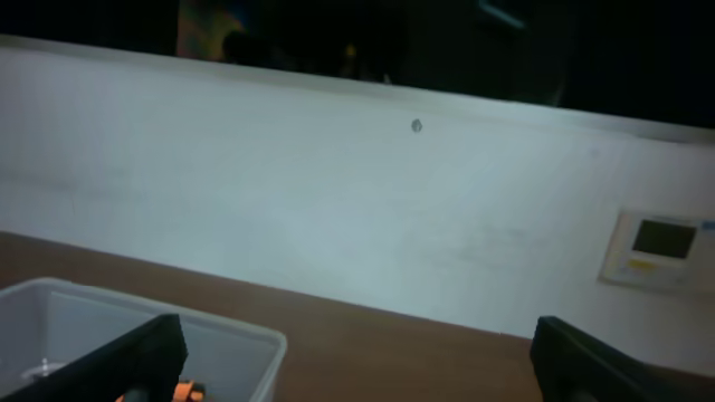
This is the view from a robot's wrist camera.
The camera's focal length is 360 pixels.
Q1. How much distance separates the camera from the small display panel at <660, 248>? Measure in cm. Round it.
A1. 58 centimeters

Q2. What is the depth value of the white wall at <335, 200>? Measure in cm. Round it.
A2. 66 centimeters

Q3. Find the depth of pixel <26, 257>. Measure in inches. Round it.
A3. 26 inches

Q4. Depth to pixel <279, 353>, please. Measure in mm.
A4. 359 millimeters

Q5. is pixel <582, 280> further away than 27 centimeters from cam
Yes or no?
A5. yes

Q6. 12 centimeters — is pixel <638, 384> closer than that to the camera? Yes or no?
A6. yes

